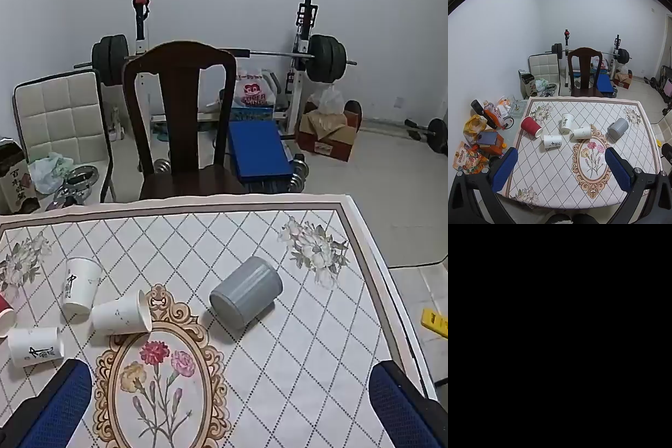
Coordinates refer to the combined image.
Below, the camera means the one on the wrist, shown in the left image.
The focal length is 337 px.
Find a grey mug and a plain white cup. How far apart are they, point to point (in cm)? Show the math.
Grey mug: pixel (246, 293), depth: about 51.7 cm
Plain white cup: pixel (120, 315), depth: about 49.7 cm
Difference across the image: about 19.6 cm
Depth difference = 51.7 - 49.7 = 2.0 cm
Total distance = sqrt(difference across the image^2 + depth difference^2) = sqrt(19.6^2 + 2.0^2) = 19.7 cm
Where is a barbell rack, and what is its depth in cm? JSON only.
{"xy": [302, 37], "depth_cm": 167.7}
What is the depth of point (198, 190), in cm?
126.7
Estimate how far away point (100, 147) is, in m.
1.299
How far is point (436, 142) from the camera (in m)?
2.374
